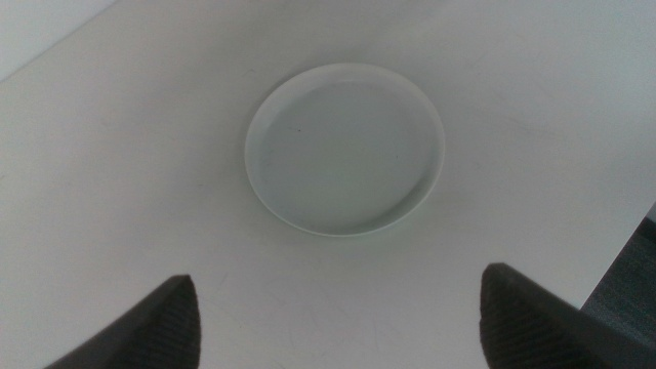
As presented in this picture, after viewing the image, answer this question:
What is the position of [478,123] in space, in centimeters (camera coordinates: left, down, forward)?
(-14.4, -6.3, 46.2)

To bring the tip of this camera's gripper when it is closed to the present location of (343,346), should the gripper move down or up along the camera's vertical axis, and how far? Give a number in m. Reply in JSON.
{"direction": "down", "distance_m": 0.100}

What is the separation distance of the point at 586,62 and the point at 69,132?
1.802ft

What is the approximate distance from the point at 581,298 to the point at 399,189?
172 mm

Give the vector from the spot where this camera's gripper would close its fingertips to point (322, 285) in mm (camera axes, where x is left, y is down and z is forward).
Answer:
(13, 56, 280)

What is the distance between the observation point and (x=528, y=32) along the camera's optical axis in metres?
0.508

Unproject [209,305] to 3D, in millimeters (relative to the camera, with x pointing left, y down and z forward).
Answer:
(106, 102, 398)

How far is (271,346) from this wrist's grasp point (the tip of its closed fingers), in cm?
28.4

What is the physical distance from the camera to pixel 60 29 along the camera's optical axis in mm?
554

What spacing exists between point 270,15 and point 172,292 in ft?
1.701

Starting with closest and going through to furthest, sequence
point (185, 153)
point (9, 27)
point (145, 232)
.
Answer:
1. point (145, 232)
2. point (185, 153)
3. point (9, 27)

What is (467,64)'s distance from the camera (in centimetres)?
49.9

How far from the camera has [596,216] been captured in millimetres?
404

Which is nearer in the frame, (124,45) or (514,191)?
(514,191)

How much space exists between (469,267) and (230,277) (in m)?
0.207

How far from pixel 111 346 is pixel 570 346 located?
0.079m

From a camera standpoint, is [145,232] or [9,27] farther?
[9,27]

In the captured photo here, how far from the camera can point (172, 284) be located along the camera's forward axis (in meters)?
0.108

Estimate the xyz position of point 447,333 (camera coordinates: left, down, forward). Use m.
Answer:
(-0.091, 0.117, 0.370)

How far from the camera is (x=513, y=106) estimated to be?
18.37 inches

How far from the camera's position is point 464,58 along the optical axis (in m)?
0.503

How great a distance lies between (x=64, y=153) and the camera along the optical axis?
0.487 metres

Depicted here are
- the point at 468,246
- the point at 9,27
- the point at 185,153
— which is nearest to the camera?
the point at 468,246

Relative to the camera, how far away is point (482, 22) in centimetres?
52.5

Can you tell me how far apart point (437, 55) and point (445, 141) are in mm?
115

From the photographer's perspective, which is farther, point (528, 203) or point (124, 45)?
point (124, 45)

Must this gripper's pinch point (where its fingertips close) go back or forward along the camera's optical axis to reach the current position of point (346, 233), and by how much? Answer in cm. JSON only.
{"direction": "forward", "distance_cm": 28.5}
